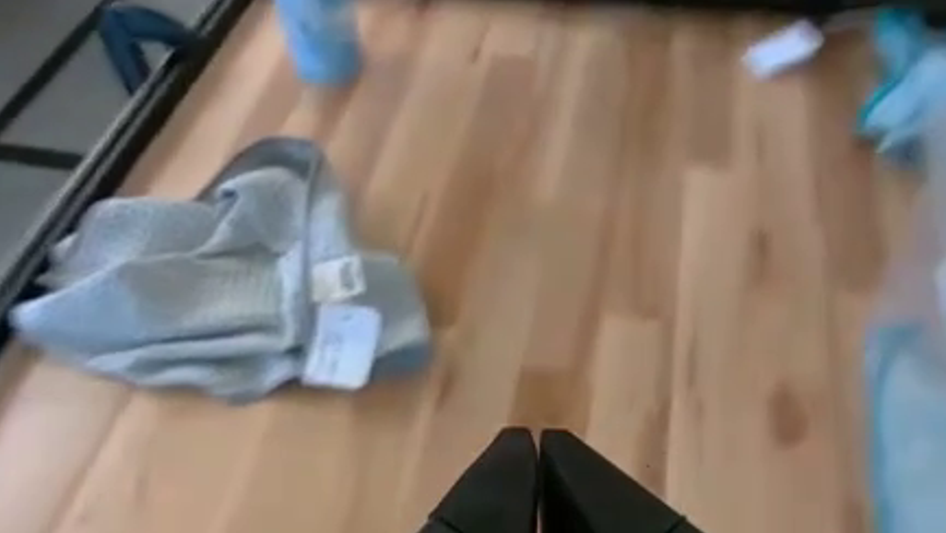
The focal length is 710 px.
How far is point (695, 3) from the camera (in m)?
0.626
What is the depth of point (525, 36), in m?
0.618
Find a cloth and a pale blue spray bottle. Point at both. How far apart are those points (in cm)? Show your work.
Cloth: pixel (173, 311), depth ≈ 42.5 cm
Pale blue spray bottle: pixel (313, 38), depth ≈ 55.7 cm
Gap across the image ≈ 22.8 cm
Depth gap = 55.7 - 42.5 = 13.2 cm
Distance = sqrt(gap across the image^2 + depth gap^2) = sqrt(22.8^2 + 13.2^2) = 26.3 cm
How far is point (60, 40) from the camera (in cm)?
225.0
